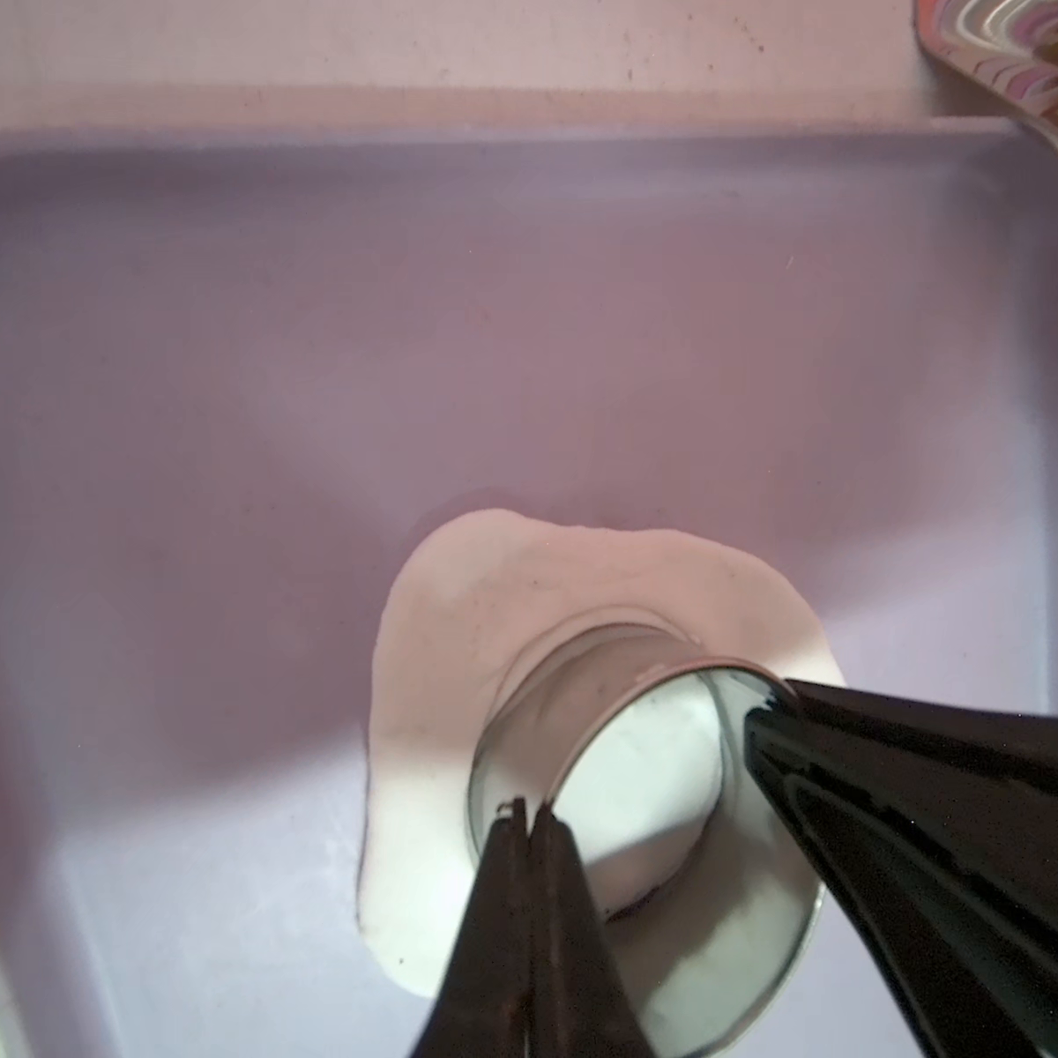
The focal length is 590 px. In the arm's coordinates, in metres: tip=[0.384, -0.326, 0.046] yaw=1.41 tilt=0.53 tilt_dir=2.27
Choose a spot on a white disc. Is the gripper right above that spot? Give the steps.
White disc: pixel (644, 797)
Going straight down, the gripper lands at: (475, 774)
Gap right in the picture ~ 0.037 m
Gap up in the picture ~ -0.009 m
Picture right, in the arm's axes = (cos(yaw), sin(yaw)) = (cos(1.41), sin(1.41)) = (0.160, 0.987)
Picture up, in the arm's axes = (-sin(yaw), cos(yaw)) = (-0.987, 0.160)
Move = gap right * picture right + gap up * picture up = 0.037 * (0.160, 0.987) + (-0.009) * (-0.987, 0.160) = (0.015, 0.035) m
Goal = tip + move = (0.384, -0.326) + (0.015, 0.035) = (0.399, -0.291) m
Length of the move = sqrt(0.015**2 + 0.035**2) = 0.038 m
Lined up (within 0.02 m)? 0.038 >= 0.02, so no
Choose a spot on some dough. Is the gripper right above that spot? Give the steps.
Dough: pixel (464, 605)
Going straight down, the gripper lands at: (475, 774)
Gap right in the picture ~ -0.001 m
Gap up in the picture ~ 0.032 m
Picture right, in the arm's axes = (cos(yaw), sin(yaw)) = (cos(1.41), sin(1.41)) = (0.160, 0.987)
Picture up, in the arm's axes = (-sin(yaw), cos(yaw)) = (-0.987, 0.160)
Move = gap right * picture right + gap up * picture up = -0.001 * (0.160, 0.987) + 0.032 * (-0.987, 0.160) = (-0.032, 0.004) m
Goal = tip + move = (0.384, -0.326) + (-0.032, 0.004) = (0.352, -0.322) m
Length of the move = sqrt((-0.032)**2 + 0.004**2) = 0.032 m
Lined up (within 0.02 m)? 0.032 >= 0.02, so no
